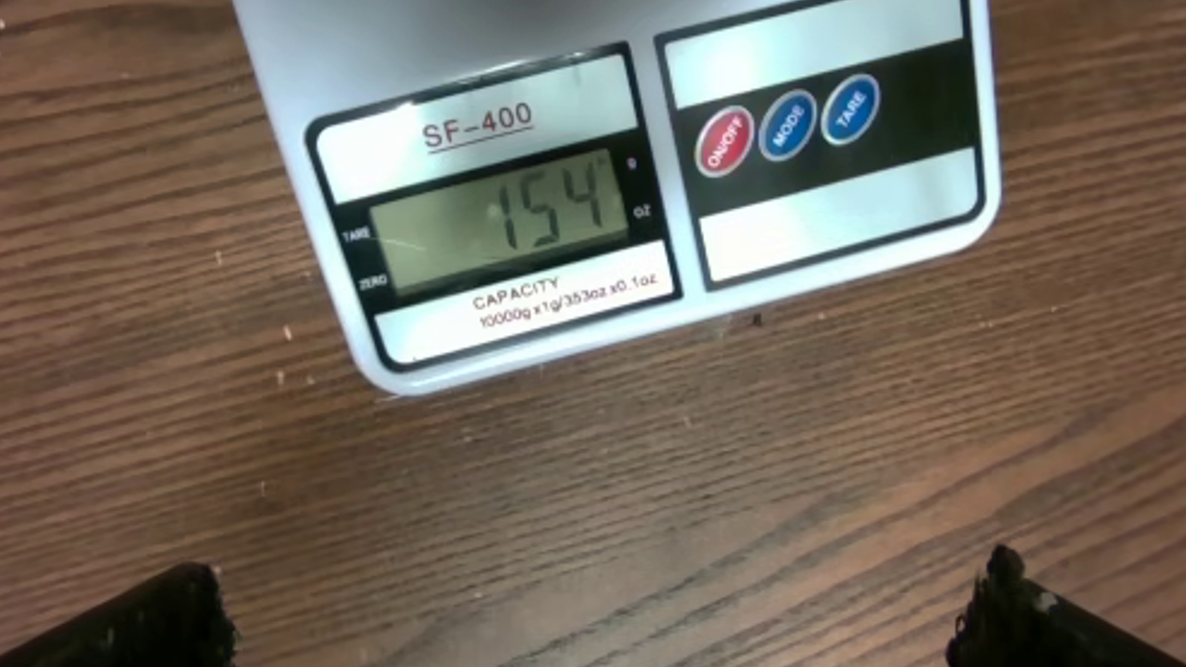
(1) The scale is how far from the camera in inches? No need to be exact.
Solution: 6 in
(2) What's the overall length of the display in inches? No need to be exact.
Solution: 2 in
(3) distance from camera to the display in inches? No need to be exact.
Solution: 7 in
